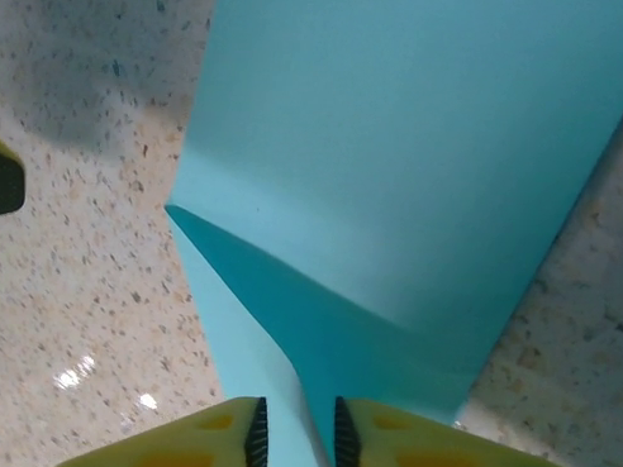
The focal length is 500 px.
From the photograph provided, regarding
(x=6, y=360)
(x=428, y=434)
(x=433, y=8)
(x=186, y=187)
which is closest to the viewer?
(x=428, y=434)

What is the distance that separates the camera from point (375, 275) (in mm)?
112

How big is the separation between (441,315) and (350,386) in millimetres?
29

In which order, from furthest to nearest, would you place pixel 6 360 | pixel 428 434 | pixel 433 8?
1. pixel 6 360
2. pixel 433 8
3. pixel 428 434

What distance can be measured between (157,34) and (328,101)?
64 mm

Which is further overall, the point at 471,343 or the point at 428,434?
the point at 471,343

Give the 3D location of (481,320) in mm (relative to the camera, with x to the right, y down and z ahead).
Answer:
(34, 18, 101)

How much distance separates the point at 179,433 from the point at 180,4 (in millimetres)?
117

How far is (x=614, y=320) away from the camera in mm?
89

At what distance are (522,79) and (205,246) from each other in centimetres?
9.1

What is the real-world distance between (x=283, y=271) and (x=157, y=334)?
5.8cm

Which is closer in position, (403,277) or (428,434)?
(428,434)

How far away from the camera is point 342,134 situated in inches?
4.51

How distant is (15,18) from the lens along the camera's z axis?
0.19 metres

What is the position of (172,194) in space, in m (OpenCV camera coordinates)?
(-0.042, -0.012, 0.148)

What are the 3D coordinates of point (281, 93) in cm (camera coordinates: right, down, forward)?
(-0.7, -3.5, 12.3)

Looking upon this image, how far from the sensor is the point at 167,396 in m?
0.16

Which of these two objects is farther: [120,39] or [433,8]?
[120,39]

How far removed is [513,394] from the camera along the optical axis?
0.325 feet

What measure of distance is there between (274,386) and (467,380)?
5.1 cm

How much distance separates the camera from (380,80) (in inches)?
4.27

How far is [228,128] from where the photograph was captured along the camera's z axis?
133 millimetres

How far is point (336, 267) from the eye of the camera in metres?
0.12
